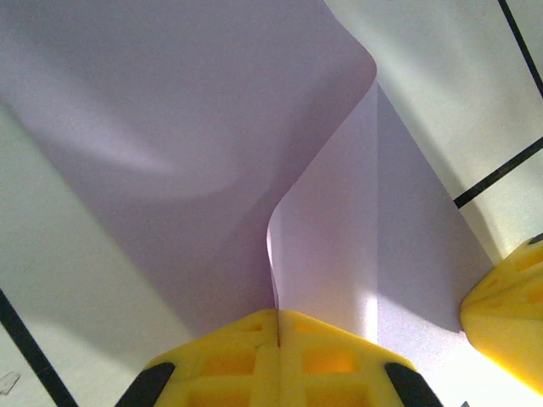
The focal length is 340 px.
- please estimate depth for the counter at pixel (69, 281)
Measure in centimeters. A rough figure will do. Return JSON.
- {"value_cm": 9}
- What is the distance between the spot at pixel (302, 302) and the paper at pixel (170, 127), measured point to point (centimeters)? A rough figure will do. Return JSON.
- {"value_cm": 7}
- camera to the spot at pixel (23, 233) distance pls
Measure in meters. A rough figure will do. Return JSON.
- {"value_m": 0.09}
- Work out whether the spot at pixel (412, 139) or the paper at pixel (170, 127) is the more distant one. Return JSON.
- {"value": "spot at pixel (412, 139)"}
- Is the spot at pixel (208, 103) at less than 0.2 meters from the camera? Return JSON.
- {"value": true}
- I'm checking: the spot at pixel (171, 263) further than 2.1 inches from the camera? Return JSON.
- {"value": true}
